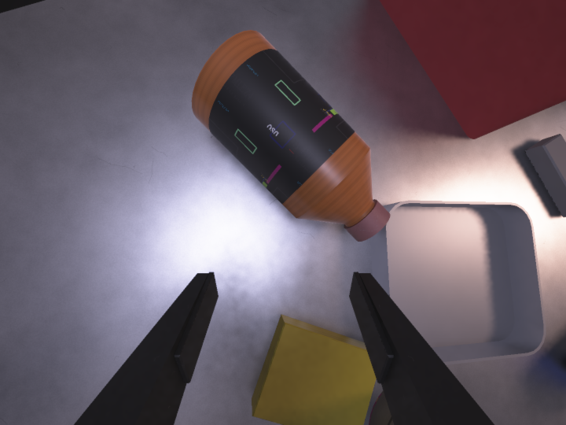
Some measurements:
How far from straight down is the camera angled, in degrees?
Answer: 11
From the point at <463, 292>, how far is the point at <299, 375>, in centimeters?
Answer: 16.6
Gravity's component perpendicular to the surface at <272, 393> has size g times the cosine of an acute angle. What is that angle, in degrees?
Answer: 0
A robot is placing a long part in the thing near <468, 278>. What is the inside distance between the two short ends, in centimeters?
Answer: 13.9
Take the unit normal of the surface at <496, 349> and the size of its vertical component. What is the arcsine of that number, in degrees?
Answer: 0
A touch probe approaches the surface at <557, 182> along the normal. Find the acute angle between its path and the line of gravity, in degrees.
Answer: 89
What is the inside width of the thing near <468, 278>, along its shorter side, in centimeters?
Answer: 12.3
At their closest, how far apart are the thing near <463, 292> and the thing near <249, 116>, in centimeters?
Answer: 1.2
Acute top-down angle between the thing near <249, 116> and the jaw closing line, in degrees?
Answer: 44
